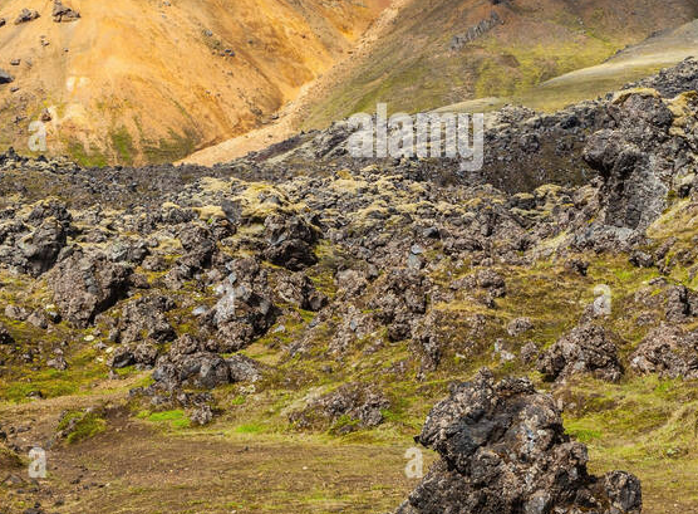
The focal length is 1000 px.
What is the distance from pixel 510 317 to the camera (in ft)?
235

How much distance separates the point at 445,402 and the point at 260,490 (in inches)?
700

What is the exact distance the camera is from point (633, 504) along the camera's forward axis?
105 ft

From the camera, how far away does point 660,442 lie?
5059cm

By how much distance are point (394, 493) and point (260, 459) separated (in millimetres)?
16152

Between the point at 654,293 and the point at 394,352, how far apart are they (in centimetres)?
1931

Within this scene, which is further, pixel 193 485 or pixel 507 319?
pixel 507 319

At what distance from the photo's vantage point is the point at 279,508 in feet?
141

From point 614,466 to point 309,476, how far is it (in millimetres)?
15058

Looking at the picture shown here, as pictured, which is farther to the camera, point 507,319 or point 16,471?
point 507,319

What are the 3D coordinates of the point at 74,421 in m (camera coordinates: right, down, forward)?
(-19.55, 11.70, 74.28)

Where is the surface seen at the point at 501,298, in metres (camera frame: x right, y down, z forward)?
(11.66, 3.12, 75.85)

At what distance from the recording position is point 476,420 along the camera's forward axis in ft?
103

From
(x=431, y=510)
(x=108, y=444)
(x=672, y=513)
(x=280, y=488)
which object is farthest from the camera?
(x=108, y=444)

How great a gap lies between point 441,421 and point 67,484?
98.5 feet

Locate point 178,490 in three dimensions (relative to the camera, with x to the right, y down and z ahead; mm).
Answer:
(-8243, 11383, 50585)

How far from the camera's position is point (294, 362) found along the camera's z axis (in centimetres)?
8107

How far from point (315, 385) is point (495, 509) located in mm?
46903

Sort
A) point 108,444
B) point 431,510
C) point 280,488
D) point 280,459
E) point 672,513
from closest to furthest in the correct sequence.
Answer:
1. point 431,510
2. point 672,513
3. point 280,488
4. point 280,459
5. point 108,444

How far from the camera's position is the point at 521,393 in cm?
3224

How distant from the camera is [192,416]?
73747 millimetres

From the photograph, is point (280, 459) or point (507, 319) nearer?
point (280, 459)

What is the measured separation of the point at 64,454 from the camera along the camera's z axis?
67.0m
